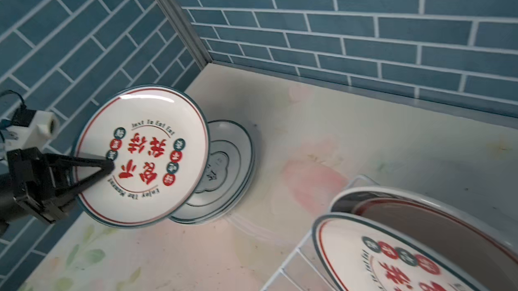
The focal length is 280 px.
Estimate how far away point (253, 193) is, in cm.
48.5
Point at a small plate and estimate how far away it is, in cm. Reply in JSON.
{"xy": [147, 130], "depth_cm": 41.9}
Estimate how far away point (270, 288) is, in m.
0.392
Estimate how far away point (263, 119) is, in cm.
57.1
